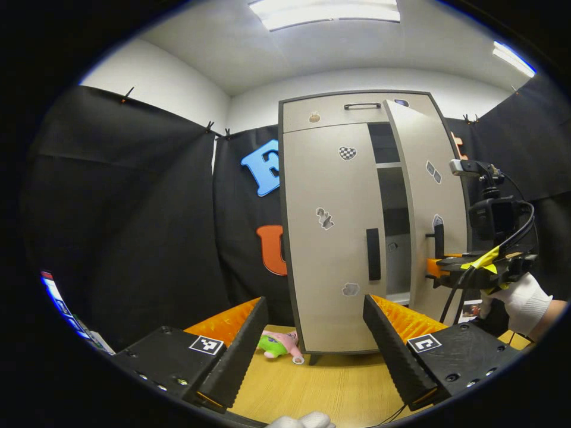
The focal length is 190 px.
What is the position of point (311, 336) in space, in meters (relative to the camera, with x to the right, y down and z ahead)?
(0.058, 0.406, 0.448)

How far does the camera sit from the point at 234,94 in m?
1.57

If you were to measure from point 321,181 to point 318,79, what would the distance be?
1.46 meters

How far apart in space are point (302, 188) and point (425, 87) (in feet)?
5.13

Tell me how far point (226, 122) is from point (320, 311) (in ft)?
5.67

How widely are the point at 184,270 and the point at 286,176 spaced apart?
0.67 meters

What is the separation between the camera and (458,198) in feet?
1.11

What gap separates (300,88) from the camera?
4.198 feet

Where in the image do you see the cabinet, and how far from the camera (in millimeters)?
(327, 238), 446 millimeters

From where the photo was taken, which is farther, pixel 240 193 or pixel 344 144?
pixel 240 193

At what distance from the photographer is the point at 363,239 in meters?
0.42

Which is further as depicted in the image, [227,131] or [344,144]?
[227,131]

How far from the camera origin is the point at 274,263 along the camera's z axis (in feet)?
3.05

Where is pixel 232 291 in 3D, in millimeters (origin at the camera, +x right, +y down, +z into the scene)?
(-316, 487, 967)

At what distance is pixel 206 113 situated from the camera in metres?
1.31

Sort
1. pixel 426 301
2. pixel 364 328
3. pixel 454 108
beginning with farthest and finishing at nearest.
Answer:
1. pixel 454 108
2. pixel 364 328
3. pixel 426 301

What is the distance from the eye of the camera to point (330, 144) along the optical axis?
45.6 cm

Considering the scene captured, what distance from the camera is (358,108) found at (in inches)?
17.30
